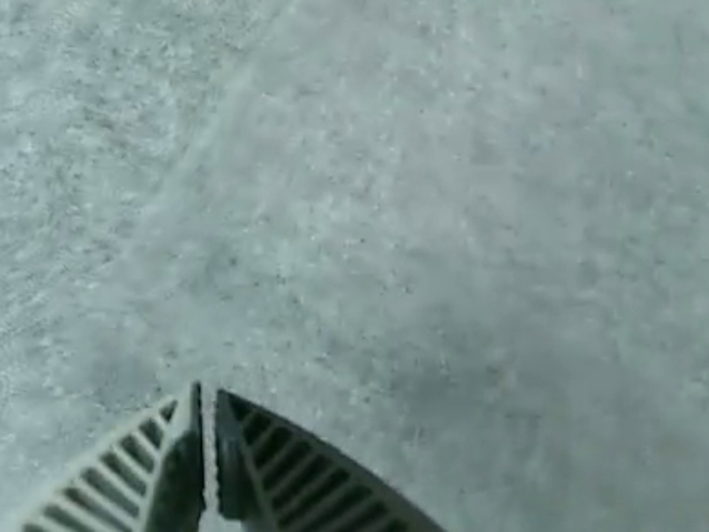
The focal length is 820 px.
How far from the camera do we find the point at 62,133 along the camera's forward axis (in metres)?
0.25

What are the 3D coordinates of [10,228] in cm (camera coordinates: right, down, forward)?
(-10.3, -1.1, 23.8)

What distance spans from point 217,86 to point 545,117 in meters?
0.10

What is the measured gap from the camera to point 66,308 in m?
0.24

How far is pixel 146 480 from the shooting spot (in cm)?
10.2

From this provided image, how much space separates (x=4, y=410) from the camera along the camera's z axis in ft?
0.75

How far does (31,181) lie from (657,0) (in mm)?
208

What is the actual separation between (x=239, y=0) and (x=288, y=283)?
93 millimetres

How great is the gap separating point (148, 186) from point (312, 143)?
0.173ft

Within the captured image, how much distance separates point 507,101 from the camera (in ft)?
0.88

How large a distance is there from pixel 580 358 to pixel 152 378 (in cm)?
12.9

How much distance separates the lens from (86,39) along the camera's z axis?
25.3 centimetres

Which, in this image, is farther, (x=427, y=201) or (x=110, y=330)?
(x=427, y=201)

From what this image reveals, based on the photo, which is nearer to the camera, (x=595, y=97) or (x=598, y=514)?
(x=598, y=514)

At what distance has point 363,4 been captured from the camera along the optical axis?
268mm

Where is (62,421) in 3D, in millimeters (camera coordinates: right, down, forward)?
(-84, 45, 231)

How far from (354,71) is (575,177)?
77 mm

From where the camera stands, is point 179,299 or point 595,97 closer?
point 179,299

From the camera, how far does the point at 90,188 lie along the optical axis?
24.4 centimetres

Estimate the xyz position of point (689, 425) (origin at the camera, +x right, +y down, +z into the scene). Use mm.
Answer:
(99, 48, 258)

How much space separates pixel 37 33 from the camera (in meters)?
0.25
